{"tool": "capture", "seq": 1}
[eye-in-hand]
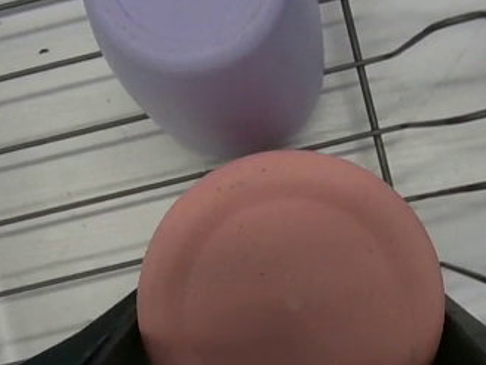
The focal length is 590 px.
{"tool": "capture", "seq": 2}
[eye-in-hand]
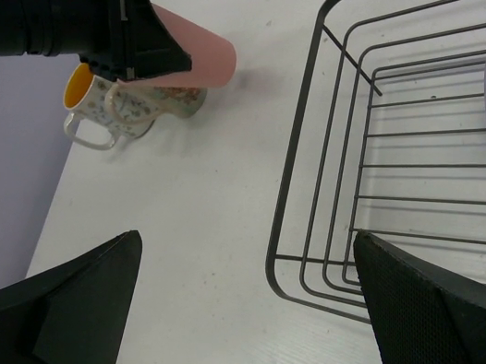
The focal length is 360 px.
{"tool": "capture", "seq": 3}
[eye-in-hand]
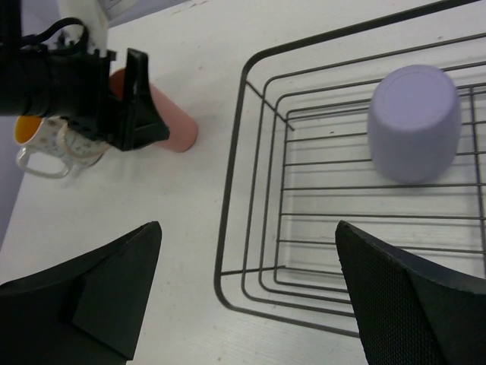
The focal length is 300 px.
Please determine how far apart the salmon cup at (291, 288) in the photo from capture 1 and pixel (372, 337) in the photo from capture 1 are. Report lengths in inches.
0.7 in.
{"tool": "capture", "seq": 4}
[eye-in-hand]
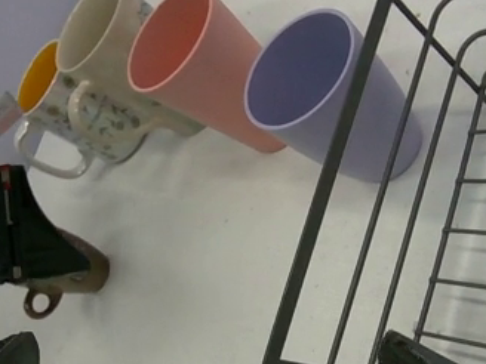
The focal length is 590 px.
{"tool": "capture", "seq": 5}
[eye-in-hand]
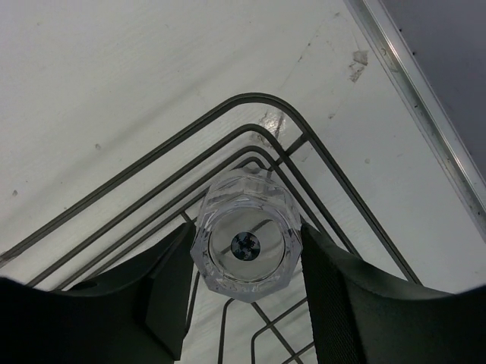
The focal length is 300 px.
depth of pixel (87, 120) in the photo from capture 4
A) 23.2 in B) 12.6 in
A
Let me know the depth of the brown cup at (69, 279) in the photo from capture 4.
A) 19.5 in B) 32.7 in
A
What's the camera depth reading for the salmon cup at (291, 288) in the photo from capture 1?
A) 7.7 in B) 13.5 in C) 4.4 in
C
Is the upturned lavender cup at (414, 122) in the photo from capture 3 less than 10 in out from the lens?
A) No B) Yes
B
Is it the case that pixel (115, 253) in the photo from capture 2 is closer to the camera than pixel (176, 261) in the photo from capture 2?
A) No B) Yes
B
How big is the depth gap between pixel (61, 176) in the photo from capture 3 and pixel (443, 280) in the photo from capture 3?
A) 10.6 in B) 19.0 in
B
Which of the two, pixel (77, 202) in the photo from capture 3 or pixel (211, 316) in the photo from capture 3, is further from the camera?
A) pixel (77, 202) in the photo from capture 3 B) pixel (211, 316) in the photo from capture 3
A
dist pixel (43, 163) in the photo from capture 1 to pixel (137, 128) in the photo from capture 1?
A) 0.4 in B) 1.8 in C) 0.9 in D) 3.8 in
B
